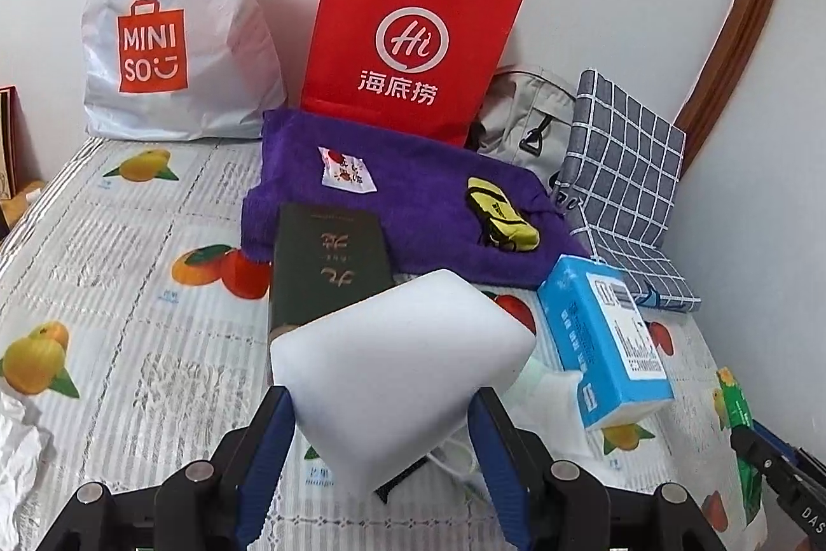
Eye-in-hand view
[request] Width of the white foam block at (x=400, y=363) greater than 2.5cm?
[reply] yes
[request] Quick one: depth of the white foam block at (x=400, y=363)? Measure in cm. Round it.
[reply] 12cm
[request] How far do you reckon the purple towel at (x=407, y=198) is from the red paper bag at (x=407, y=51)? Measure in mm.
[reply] 179mm
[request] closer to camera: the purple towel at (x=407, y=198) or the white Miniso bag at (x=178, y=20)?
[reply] the white Miniso bag
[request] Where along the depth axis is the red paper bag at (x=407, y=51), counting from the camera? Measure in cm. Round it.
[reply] 39cm
